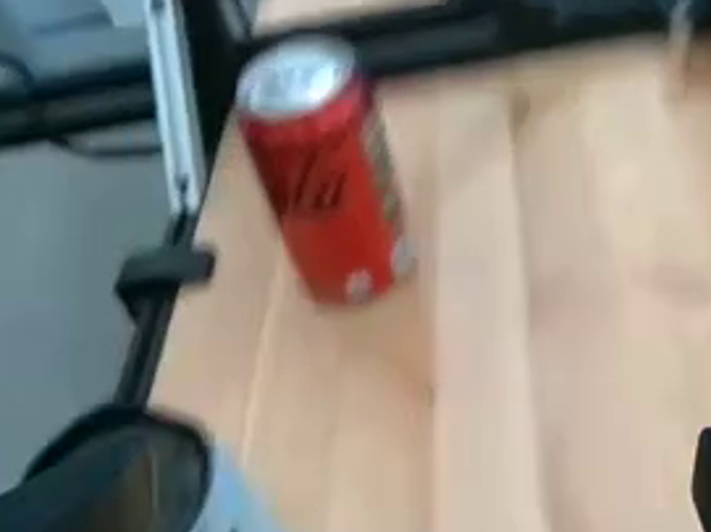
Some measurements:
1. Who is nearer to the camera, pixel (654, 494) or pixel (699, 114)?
Pixel (654, 494).
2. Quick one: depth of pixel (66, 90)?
Approx. 675 millimetres.
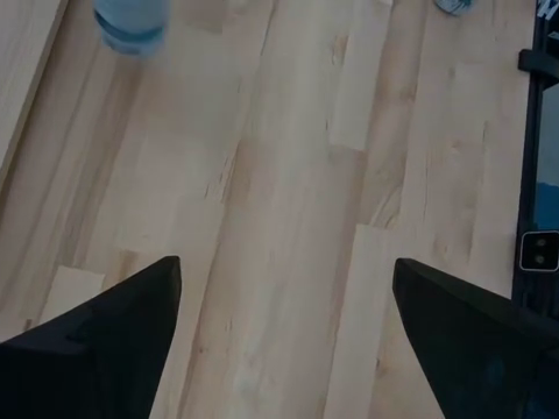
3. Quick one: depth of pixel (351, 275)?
Approx. 393 millimetres.
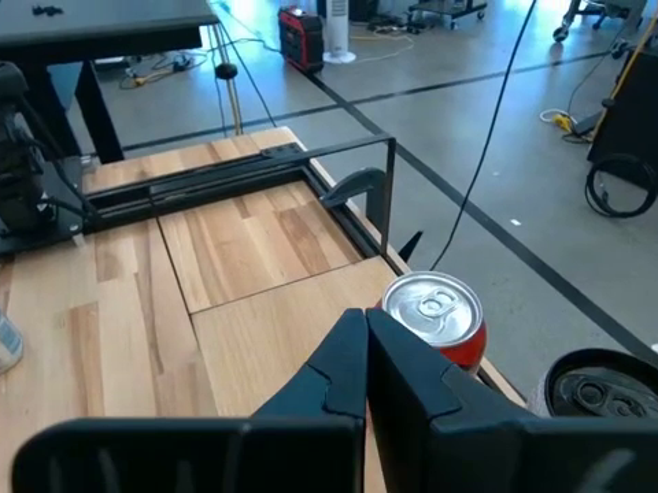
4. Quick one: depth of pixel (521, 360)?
Approx. 1401 millimetres.
